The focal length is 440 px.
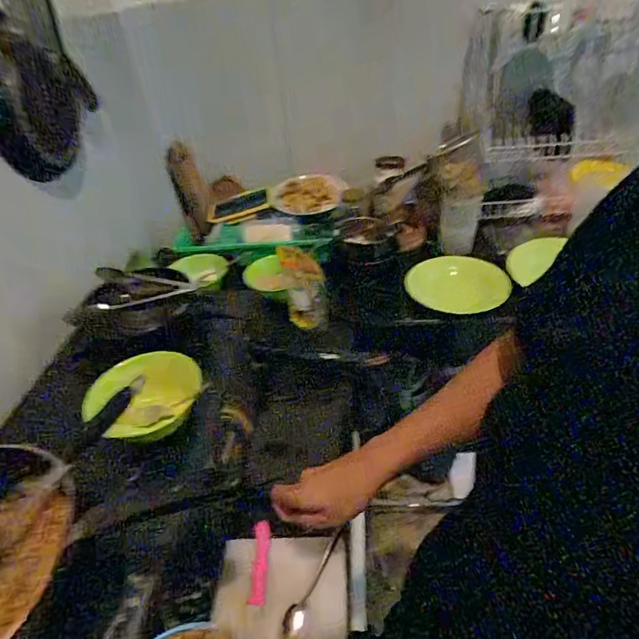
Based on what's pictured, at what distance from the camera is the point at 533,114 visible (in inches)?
40.21

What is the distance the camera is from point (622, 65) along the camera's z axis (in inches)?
39.18

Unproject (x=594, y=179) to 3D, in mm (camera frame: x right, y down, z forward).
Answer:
(662, -338, 1063)

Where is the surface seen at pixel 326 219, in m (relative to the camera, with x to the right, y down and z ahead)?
(0.017, -0.258, 1.143)

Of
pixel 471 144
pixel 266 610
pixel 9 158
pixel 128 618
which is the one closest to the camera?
pixel 128 618

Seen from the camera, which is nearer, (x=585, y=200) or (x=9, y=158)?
(x=9, y=158)

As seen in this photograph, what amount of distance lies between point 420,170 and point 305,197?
31.4 cm

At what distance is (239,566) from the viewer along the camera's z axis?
0.590m

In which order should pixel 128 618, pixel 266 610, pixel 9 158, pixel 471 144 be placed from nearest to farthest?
pixel 128 618 → pixel 266 610 → pixel 9 158 → pixel 471 144

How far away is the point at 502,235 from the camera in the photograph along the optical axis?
1133 mm

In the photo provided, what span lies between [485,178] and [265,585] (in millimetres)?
960

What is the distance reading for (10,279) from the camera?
0.763 meters

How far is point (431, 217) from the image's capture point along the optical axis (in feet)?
3.560

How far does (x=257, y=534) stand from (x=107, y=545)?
0.667 feet

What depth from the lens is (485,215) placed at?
1.113 meters

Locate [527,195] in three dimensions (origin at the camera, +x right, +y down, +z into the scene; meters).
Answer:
(0.516, -0.308, 1.095)

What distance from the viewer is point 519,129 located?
1.032m

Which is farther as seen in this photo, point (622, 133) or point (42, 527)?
point (622, 133)

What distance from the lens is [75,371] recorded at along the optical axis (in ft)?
2.449

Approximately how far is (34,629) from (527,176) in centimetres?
120.0

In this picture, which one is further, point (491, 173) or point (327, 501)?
point (491, 173)

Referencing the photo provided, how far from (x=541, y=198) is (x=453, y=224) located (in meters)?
0.224

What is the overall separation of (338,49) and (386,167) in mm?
552
